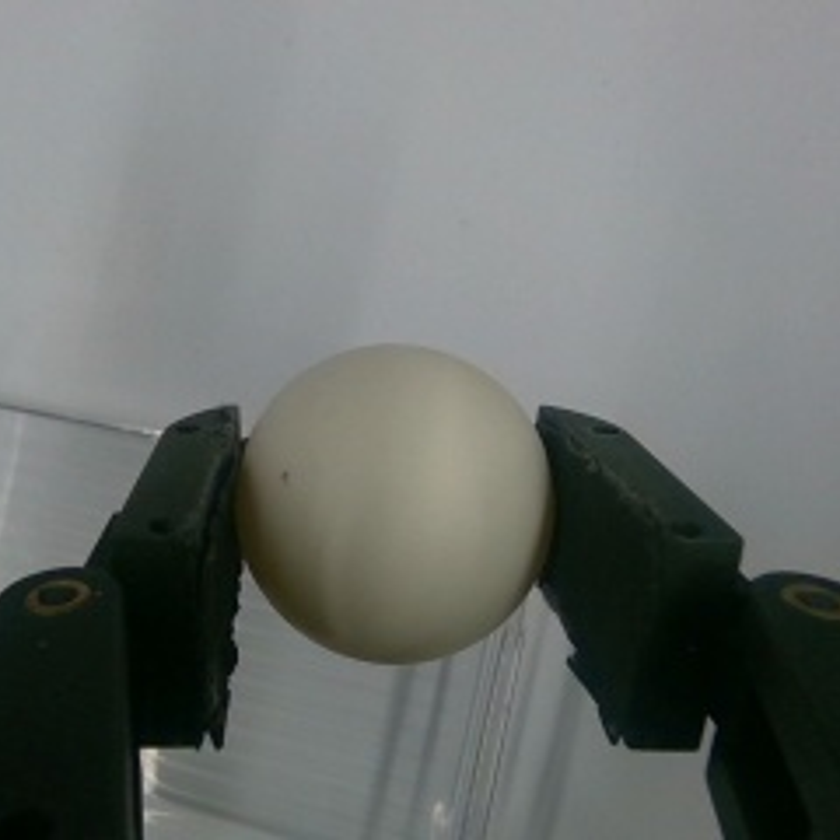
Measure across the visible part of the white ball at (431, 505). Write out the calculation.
Physical size ~ 3.3 cm
Edges: (239, 505), (551, 505)
Apparent size = 551 - 239 = 312 px
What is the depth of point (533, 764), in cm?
28.5
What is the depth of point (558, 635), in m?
0.28
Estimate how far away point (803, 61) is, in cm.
27.1
